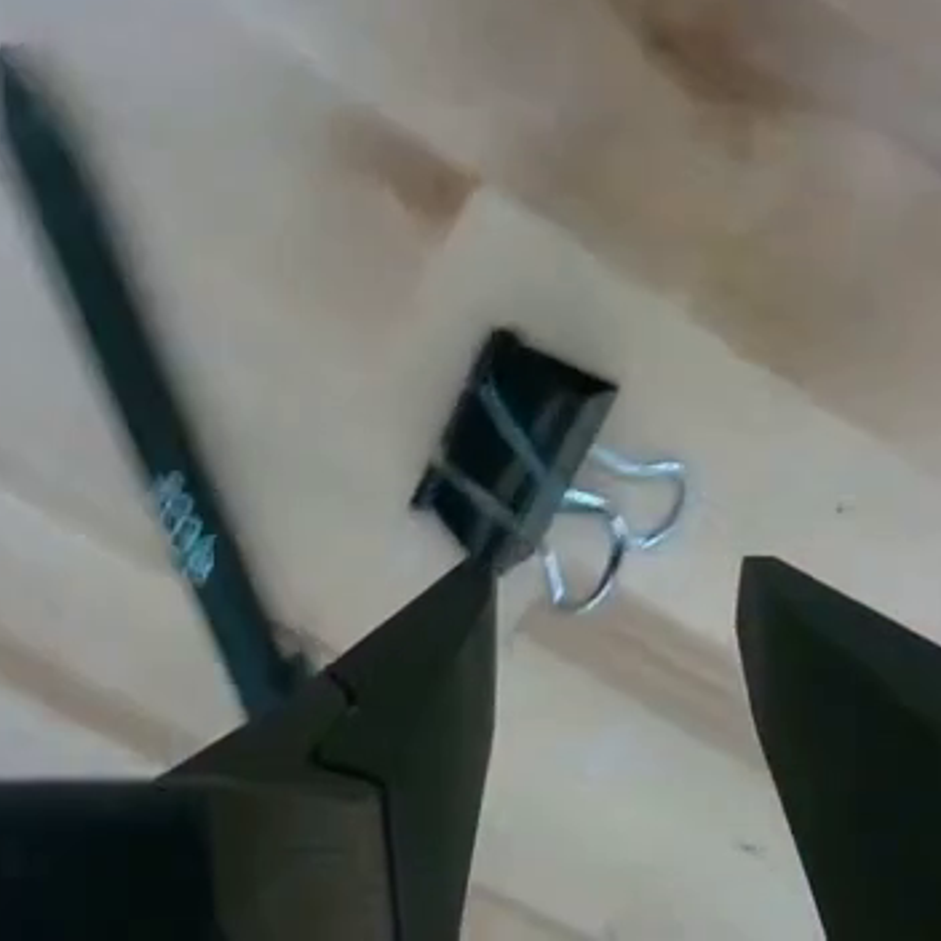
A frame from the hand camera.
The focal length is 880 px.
- The small black binder clip at (514, 458): how do the jaws need to move on all three axes to get there? Roughly is fine.
- Left 16 mm, up 11 mm and forward 23 mm
- displacement to the black pen at (151, 418), fingertip origin, gripper axes
Roughly is fine.
- Left 73 mm, up 14 mm and forward 32 mm
